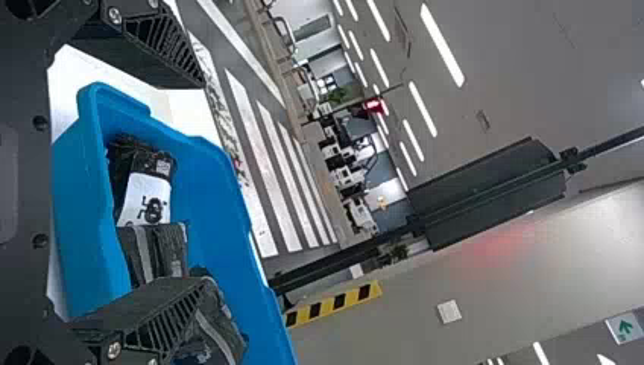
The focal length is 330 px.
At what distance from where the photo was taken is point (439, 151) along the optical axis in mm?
6747

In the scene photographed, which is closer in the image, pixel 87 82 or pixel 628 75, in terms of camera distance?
pixel 87 82

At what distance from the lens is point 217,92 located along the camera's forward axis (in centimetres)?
321.4

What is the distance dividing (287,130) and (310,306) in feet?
14.353

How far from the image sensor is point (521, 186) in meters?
1.548

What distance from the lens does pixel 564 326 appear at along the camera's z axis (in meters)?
2.056

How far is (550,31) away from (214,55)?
3184 millimetres

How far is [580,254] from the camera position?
2097 millimetres

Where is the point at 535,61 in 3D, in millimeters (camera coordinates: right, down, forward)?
(1799, -1031, 2825)

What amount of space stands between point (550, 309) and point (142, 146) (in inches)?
99.69

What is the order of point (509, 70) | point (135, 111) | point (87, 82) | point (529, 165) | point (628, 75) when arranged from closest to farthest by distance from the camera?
point (135, 111)
point (87, 82)
point (529, 165)
point (628, 75)
point (509, 70)

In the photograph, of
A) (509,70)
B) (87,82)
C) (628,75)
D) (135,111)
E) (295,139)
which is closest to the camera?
(135,111)

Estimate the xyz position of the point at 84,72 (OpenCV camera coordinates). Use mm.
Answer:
(-276, -123, 371)

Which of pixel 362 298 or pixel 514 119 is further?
pixel 514 119

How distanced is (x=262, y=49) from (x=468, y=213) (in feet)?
21.591

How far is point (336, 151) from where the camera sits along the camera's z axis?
9440 millimetres

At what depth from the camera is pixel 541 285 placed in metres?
2.116

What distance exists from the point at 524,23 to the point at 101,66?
3279 millimetres

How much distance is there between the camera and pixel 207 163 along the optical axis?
17.69 inches

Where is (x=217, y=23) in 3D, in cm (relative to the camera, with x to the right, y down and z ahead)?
(-147.8, -213.1, 444.1)

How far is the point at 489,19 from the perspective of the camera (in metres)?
3.233

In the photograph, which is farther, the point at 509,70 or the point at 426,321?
the point at 509,70

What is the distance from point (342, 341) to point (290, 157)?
363.8 centimetres
